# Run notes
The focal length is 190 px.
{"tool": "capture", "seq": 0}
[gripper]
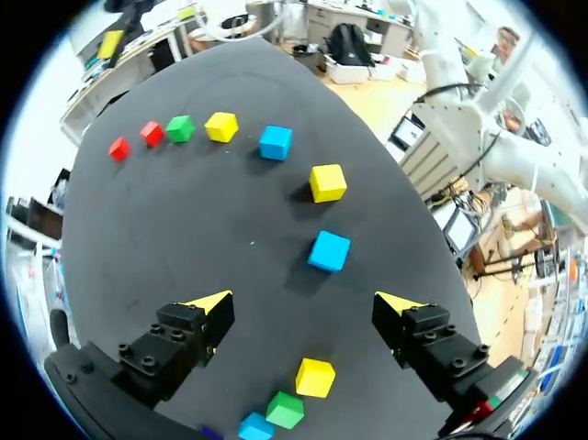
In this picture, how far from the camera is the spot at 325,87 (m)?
The depth is 0.294 m.
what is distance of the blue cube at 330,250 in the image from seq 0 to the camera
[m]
Around 0.173 m.
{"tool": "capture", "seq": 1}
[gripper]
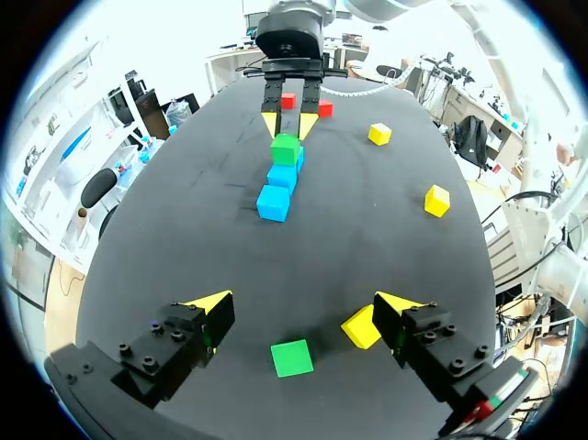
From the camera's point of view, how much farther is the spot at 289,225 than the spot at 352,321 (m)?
Around 0.085 m deeper.
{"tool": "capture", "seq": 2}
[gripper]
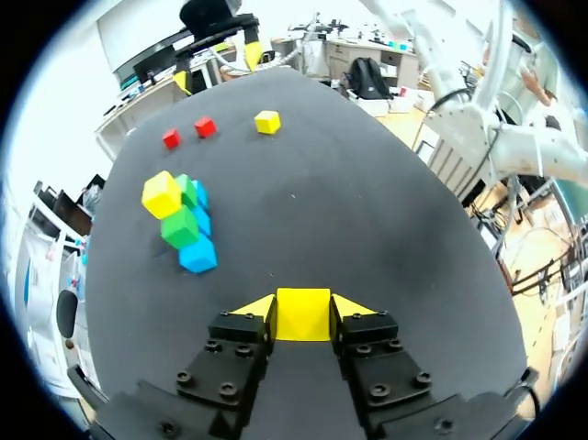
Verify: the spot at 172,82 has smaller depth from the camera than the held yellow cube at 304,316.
No.
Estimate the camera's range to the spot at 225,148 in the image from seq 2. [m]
The spot at 225,148 in the image from seq 2 sits about 0.302 m away.
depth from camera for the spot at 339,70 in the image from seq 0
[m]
Approximately 1.245 m.
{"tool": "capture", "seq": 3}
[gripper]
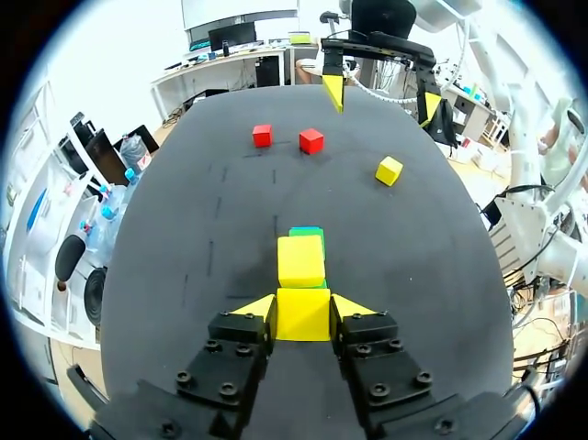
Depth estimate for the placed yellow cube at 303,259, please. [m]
About 0.126 m from the camera.
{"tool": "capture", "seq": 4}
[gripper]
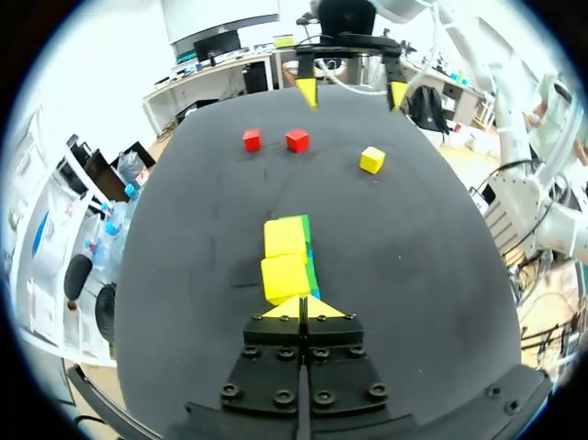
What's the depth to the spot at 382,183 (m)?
0.294 m or so.
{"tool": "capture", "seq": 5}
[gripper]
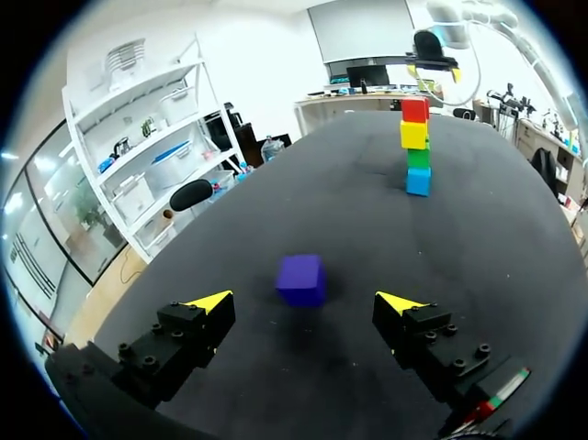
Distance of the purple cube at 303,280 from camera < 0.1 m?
No.
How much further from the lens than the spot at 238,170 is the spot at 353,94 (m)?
By about 0.411 m.
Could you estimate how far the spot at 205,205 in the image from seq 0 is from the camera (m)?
Roughly 0.212 m from the viewpoint.
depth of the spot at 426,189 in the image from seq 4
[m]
That's 0.285 m.
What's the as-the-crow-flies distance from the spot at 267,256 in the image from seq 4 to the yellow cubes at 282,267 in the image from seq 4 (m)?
About 0.015 m apart.
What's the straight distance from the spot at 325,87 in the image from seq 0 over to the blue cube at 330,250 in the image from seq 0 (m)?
About 0.305 m, straight-line.
